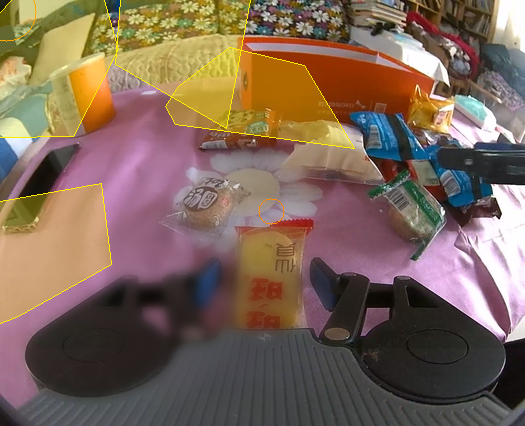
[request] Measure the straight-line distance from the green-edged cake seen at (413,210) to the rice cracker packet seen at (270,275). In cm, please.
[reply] 13.8
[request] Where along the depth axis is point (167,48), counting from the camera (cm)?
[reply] 80.3
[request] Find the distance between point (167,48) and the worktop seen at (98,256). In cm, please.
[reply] 98.7
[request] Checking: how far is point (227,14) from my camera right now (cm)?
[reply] 99.9
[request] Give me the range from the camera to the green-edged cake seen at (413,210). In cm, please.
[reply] 18.4
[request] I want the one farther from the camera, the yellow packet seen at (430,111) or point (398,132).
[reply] yellow packet seen at (430,111)
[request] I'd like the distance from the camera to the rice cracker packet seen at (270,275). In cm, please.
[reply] 13.4
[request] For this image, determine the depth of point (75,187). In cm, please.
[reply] 21.2
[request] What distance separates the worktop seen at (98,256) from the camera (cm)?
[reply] 15.9
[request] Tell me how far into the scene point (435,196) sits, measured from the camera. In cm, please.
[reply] 21.5
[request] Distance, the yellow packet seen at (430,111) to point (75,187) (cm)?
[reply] 46.2
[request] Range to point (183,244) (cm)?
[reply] 17.6
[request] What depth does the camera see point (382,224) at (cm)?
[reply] 20.2
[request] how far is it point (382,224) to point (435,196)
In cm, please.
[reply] 8.1
